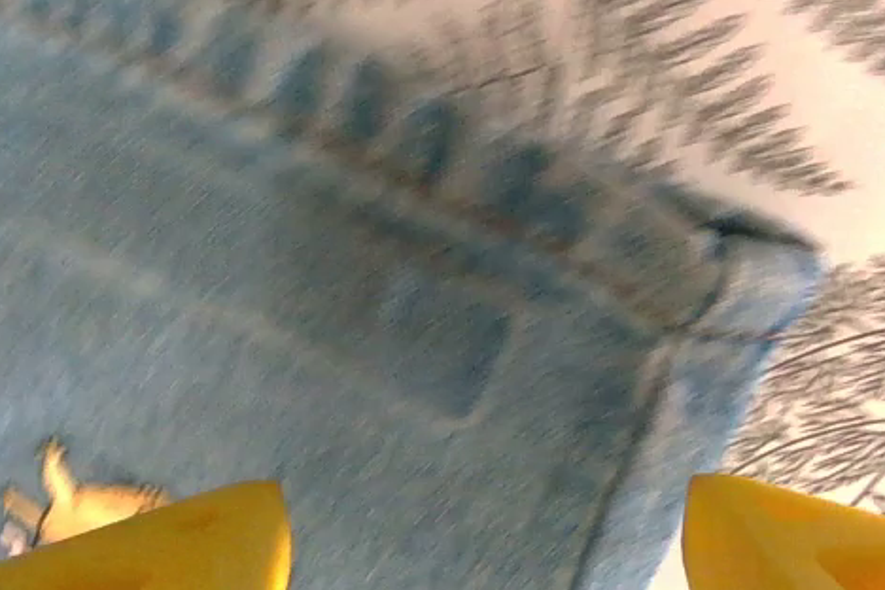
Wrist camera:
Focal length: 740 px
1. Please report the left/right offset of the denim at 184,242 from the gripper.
Left 0.050 m.
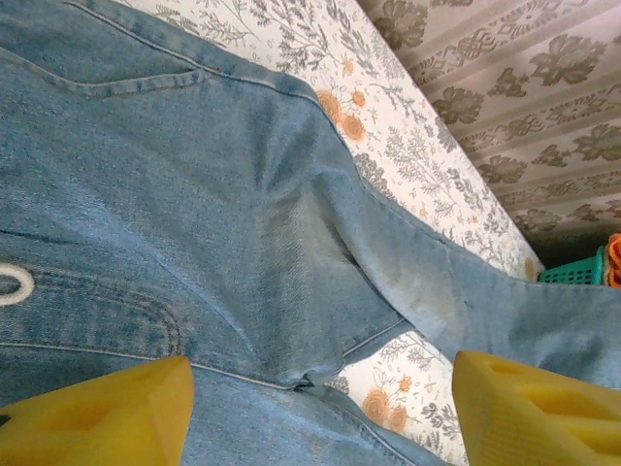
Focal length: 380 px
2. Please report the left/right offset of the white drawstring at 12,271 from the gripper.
Left 0.172 m.
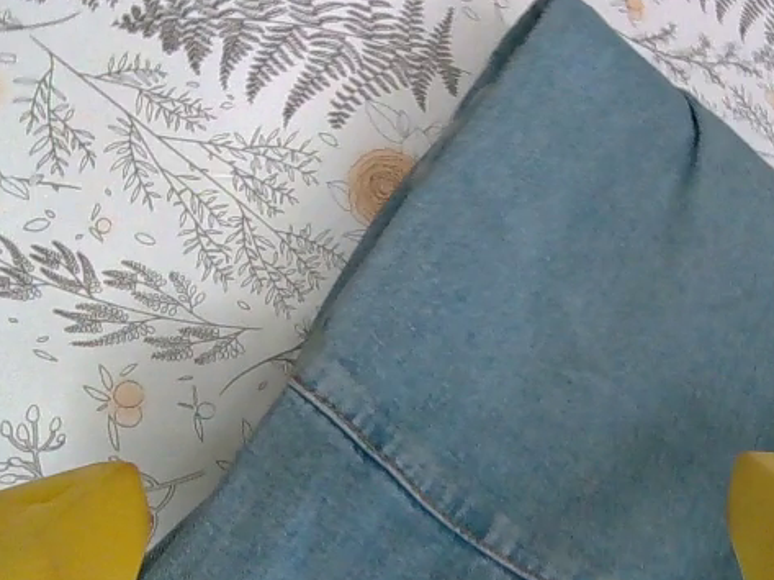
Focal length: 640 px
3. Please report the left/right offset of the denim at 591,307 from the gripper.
Right 0.071 m.
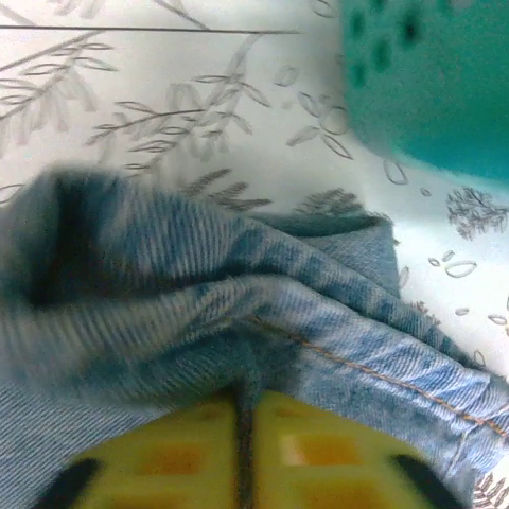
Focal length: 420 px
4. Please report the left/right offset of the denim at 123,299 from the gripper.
Left 0.029 m.
